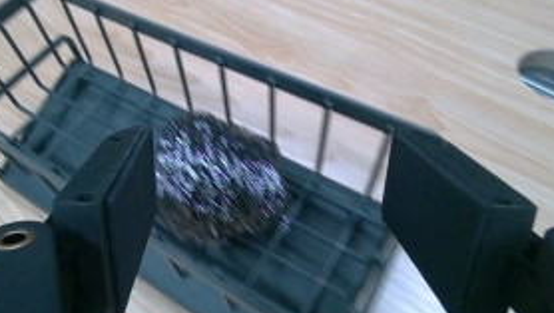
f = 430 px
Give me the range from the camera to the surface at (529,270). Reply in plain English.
From where the picture was taken, the surface at (529,270) is about 0.074 meters away.

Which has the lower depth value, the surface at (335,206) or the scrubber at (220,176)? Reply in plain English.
Looking at the surface at (335,206) and the scrubber at (220,176), the camera sits closer to the scrubber at (220,176).

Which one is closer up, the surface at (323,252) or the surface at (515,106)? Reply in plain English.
Out of the surface at (323,252) and the surface at (515,106), closest to the camera is the surface at (323,252).

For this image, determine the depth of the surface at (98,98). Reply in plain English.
Relative to the camera, the surface at (98,98) sits at a depth of 0.266 meters.

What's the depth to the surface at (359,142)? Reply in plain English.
Seen from the camera, the surface at (359,142) lies at a depth of 0.293 meters.

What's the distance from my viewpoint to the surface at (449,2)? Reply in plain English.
The z-distance from the camera to the surface at (449,2) is 0.366 meters.

